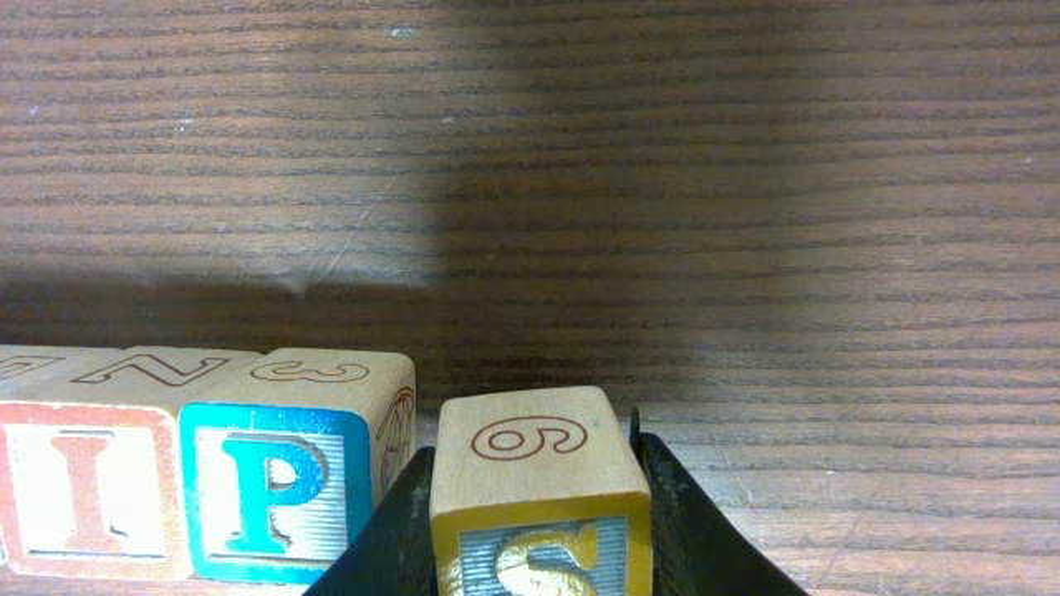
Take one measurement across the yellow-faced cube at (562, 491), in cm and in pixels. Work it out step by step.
Real size ≈ 3.0 cm
Endpoints: (431, 491), (648, 491)
Size in the image = 648 - 431 = 217 px
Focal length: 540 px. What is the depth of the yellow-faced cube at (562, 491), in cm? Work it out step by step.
Depth = focal length · real size / size in the image = 540 · 3.0 / 217 = 7.5 cm
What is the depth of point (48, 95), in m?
0.102
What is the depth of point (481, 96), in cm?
10.0
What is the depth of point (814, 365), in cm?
10.7
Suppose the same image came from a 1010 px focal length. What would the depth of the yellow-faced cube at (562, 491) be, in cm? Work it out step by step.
Depth = focal length · real size / size in the image = 1010 · 3.0 / 217 = 14.0 cm
